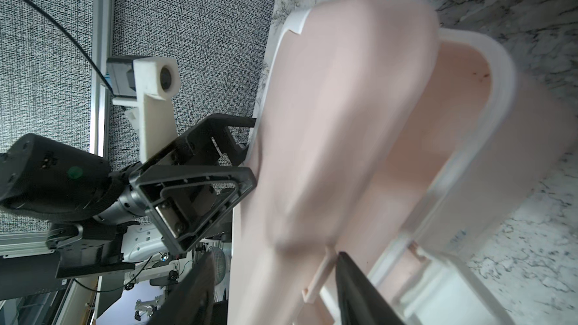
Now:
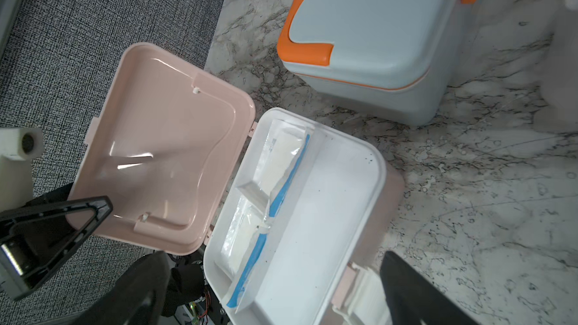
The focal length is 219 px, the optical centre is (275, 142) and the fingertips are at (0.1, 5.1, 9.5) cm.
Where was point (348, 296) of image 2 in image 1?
[409, 291]
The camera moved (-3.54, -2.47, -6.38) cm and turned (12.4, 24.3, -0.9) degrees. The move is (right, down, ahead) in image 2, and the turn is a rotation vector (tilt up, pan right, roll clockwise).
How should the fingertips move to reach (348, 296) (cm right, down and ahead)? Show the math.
In image 1: (409, 291)
Lens distortion: small, but non-square pixels can throw off triangulation
Estimated depth ~ 17.9 cm
Right of the camera ~ 6.1 cm
Down from the camera ~ 11.8 cm
Offset = (right, down, depth) - fingertips = (6.1, 11.8, 17.9) - (0.1, 5.1, 9.5) = (6.0, 6.7, 8.4) cm
Is that point where the fingertips would close? no
